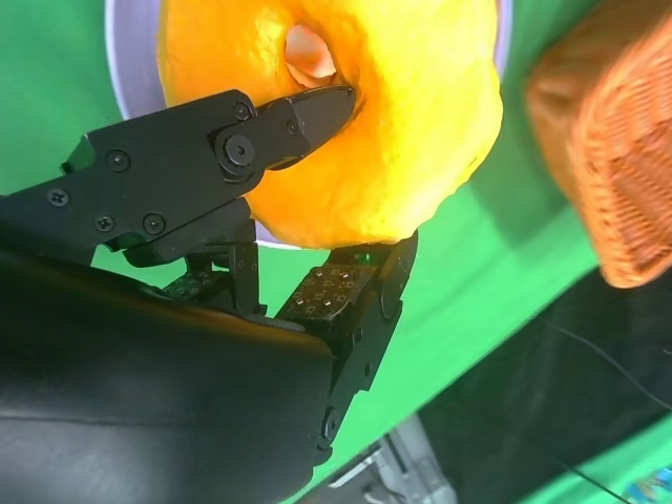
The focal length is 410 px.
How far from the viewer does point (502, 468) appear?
27.64 inches

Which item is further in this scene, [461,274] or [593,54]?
[461,274]

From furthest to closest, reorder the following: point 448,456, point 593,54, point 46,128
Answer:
point 448,456 > point 593,54 > point 46,128

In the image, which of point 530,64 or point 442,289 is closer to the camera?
point 530,64

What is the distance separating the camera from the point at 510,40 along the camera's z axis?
24.1cm

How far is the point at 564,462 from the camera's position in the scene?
662 mm

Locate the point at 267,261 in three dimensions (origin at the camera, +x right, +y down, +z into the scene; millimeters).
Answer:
(-48, 7, 267)

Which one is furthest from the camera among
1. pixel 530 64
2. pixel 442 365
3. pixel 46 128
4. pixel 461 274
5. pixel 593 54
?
pixel 442 365

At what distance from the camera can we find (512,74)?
25.4 centimetres

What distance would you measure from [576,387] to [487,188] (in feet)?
1.929

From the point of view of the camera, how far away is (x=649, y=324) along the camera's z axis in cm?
70.7

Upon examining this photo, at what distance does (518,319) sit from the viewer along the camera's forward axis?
409 mm

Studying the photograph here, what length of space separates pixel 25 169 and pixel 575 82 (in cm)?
28.2

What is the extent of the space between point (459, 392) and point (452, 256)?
1.874 ft

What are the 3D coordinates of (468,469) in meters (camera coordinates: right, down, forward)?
(0.229, 0.394, 0.726)

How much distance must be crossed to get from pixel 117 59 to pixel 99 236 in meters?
0.134

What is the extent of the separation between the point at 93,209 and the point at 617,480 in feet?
2.712

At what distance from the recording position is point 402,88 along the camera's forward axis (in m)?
0.101

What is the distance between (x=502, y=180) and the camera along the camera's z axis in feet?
0.994

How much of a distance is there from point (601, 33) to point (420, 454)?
75.7 cm

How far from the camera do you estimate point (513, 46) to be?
24.4cm

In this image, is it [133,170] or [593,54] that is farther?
[593,54]

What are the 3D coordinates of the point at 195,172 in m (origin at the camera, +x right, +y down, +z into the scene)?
(-0.026, -0.014, 0.074)
